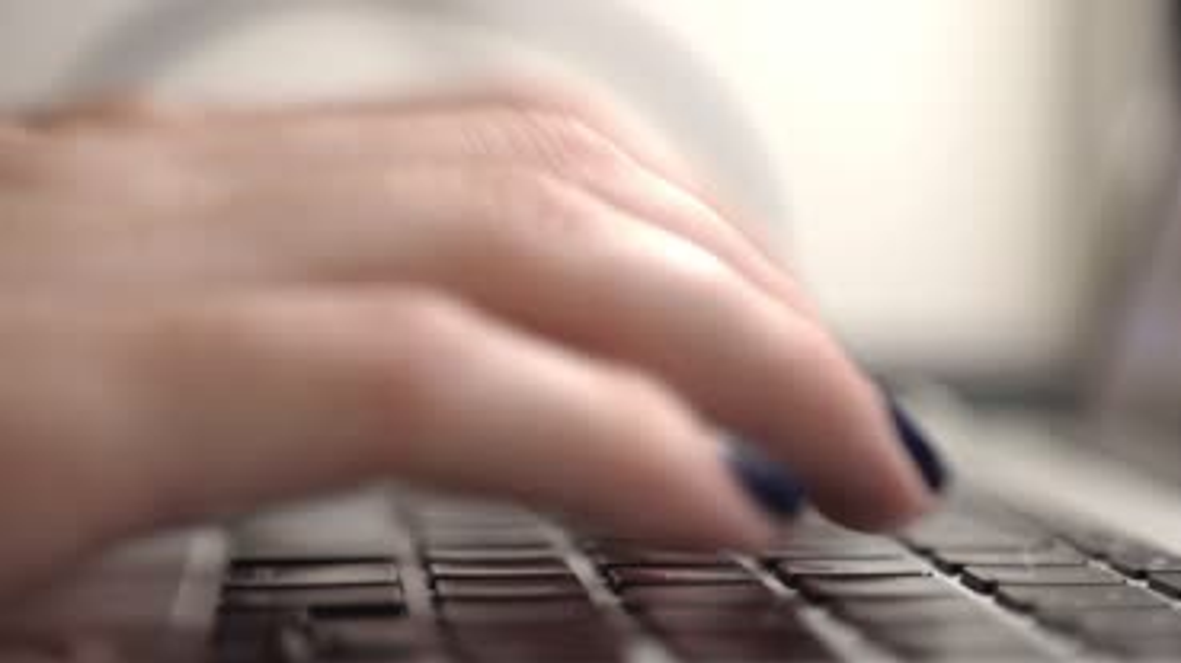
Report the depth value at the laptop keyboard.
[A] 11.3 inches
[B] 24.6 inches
A
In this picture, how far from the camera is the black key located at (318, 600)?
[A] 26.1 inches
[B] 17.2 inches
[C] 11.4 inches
C
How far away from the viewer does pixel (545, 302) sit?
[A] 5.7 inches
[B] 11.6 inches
B
